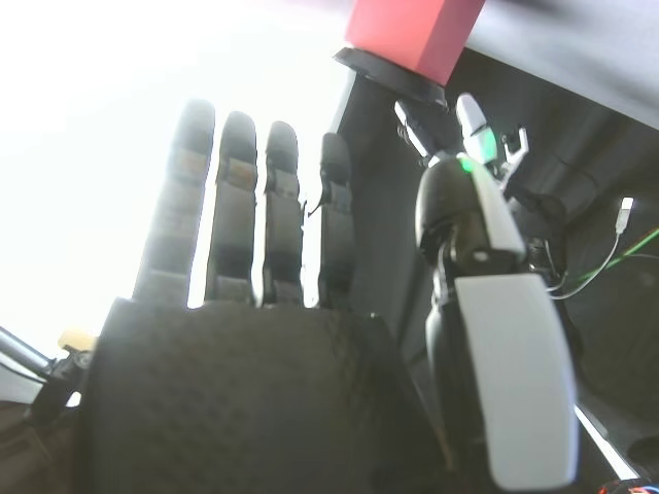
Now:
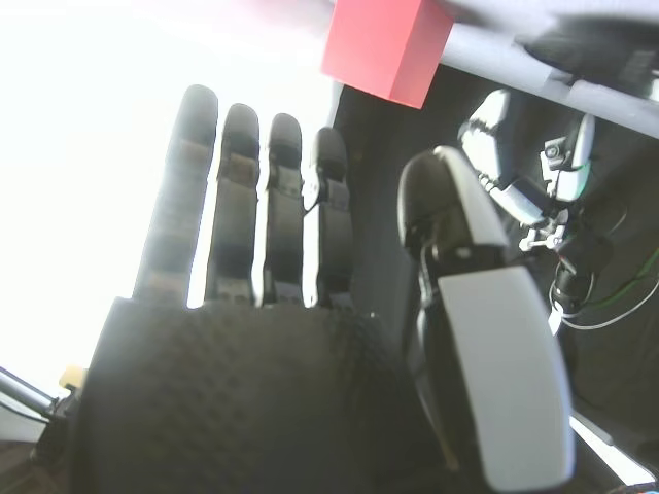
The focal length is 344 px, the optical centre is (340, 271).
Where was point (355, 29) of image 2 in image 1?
out of view
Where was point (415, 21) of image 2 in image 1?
out of view
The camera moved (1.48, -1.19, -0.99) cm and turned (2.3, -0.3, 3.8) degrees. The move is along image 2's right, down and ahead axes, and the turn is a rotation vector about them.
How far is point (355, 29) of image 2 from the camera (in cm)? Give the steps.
Match in image 1: out of view, so can't triangulate
Depth ~ 39.6 cm
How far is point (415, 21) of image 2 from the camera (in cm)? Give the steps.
Match in image 1: out of view, so can't triangulate
Depth ~ 36.1 cm
